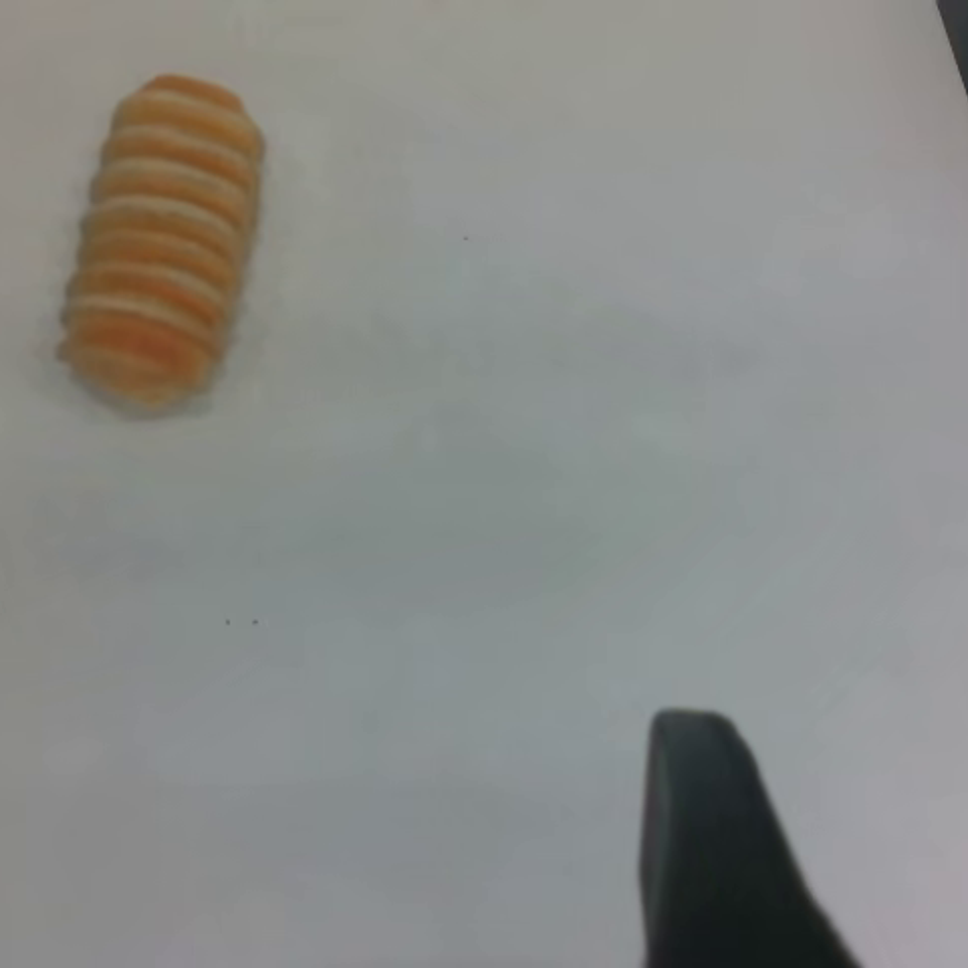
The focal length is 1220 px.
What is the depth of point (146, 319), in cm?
44.3
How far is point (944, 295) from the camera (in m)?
0.51
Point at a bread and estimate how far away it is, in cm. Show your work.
Pixel: (168, 222)
Opposite edges: (83, 225), (244, 262)
Apparent size = √((244 − 83)² + (262 − 225)²) = 165 px
Actual size ≈ 6.2 cm
Depth = focal length × actual size ÷ apparent size = 1220 × 6.2 ÷ 165 = 45.8 cm
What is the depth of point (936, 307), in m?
0.51
